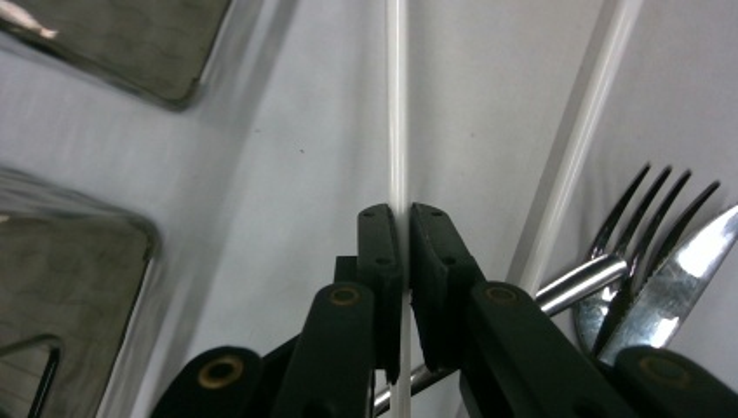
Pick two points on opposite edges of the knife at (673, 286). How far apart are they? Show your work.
True span ≈ 1.6 cm
Edge pixels: (654, 273), (695, 301)
Span in pixels = √((695 − 654)² + (301 − 273)²) = 50 px
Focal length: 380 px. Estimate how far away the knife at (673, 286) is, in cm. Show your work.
Distance from the camera = focal length × true span / span in pixels = 380 × 1.6 / 50 = 12.2 cm
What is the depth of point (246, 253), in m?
0.140
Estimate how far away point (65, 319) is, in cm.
11.0
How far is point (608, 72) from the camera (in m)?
0.128
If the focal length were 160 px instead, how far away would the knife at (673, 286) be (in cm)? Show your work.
Distance from the camera = focal length × true span / span in pixels = 160 × 1.6 / 50 = 5.1 cm
